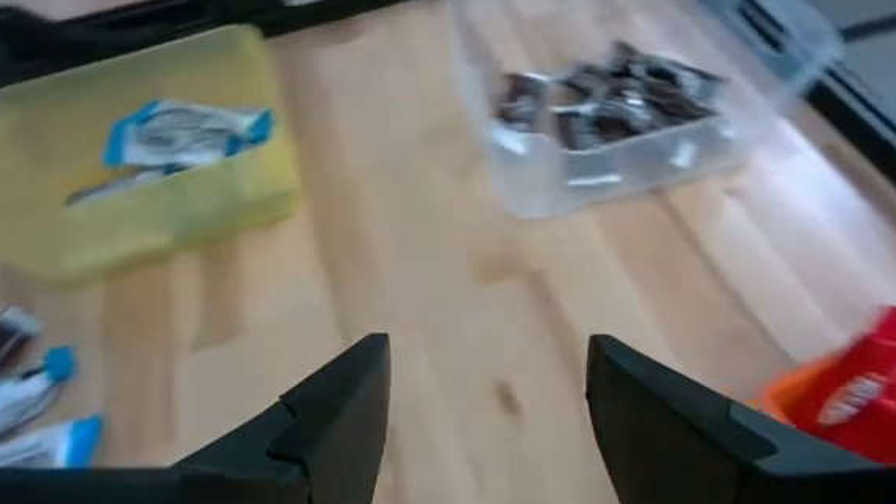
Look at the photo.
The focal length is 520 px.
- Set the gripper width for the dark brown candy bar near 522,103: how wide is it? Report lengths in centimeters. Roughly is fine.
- approximately 3 cm
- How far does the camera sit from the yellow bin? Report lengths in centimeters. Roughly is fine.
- approximately 35 cm
